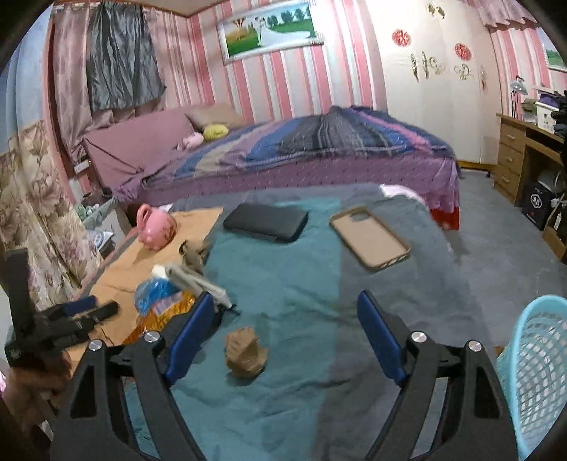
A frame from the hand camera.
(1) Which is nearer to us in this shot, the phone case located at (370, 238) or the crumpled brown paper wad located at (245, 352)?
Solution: the crumpled brown paper wad
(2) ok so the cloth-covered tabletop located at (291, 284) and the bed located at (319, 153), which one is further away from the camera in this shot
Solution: the bed
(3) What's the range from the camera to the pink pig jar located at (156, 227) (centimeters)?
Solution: 39.1 cm
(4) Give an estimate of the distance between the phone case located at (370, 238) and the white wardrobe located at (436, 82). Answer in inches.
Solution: 91.4 in
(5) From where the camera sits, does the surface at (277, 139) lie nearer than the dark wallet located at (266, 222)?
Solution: nope
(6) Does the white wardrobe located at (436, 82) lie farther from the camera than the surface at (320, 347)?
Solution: yep
